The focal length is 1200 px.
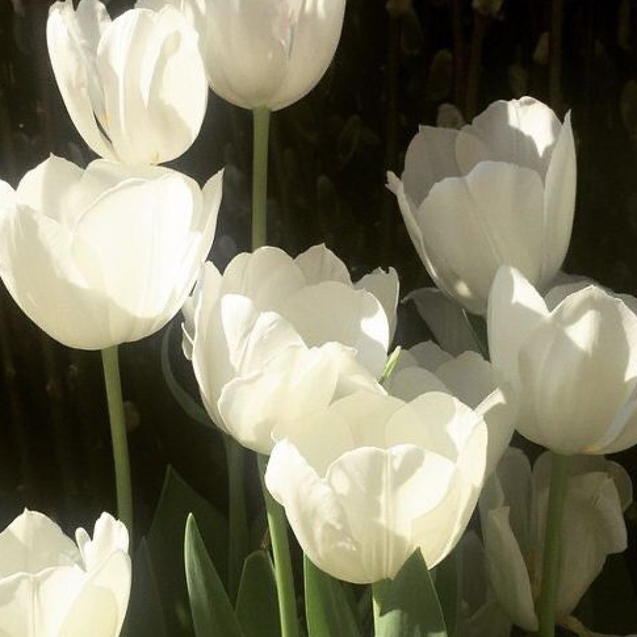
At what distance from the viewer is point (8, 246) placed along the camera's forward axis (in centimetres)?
48

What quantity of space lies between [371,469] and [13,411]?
0.48 m

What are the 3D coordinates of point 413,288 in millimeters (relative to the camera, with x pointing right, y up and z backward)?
(65, 21, -831)

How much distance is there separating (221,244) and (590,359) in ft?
1.32

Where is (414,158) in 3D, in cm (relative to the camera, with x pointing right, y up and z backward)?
(5, 8, -63)

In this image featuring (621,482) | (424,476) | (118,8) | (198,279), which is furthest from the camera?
(118,8)

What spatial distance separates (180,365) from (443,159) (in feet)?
0.95

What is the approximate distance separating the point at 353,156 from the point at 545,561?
1.20 ft

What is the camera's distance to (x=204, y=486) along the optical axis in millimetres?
842

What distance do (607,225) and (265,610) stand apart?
0.37 metres

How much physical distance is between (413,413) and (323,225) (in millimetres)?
377

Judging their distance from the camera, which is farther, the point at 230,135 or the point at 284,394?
the point at 230,135

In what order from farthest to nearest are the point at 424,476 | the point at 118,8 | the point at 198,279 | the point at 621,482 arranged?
1. the point at 118,8
2. the point at 621,482
3. the point at 198,279
4. the point at 424,476

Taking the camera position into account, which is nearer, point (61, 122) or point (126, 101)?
point (126, 101)

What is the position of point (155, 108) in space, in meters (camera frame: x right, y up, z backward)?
(-0.07, 0.10, -0.54)

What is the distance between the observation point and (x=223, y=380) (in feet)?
1.55

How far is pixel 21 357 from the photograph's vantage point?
33.0 inches

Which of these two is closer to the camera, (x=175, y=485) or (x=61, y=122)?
(x=175, y=485)

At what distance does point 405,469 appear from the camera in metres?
0.42

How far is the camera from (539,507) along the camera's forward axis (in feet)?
1.97

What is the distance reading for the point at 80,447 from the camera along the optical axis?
0.86 meters

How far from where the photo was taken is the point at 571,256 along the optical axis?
82 cm

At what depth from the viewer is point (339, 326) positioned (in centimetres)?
51
